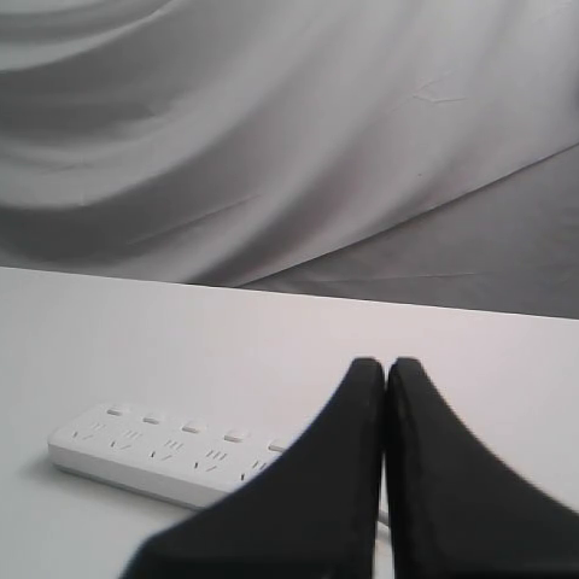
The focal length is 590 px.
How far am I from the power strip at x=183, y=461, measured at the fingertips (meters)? About 0.380 m.
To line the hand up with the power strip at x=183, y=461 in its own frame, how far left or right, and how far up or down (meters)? Left: 0.144 m, down: 0.224 m.
